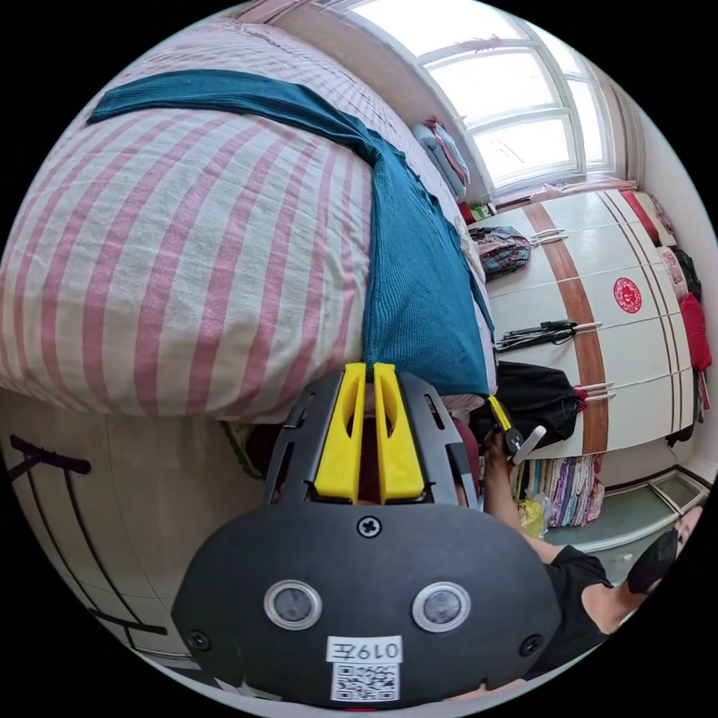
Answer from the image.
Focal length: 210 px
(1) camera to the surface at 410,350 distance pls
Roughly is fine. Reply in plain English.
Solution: Roughly 31 centimetres.
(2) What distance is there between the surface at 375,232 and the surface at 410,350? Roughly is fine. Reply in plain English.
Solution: Roughly 20 centimetres in a straight line.
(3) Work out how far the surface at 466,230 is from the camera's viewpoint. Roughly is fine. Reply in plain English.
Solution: Around 126 centimetres.
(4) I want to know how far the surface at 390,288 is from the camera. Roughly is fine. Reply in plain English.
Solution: I'd estimate 29 centimetres.
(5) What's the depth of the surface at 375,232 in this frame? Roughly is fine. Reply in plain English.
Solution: Looks like 30 centimetres.
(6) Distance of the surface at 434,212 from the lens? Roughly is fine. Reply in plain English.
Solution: Approximately 71 centimetres.
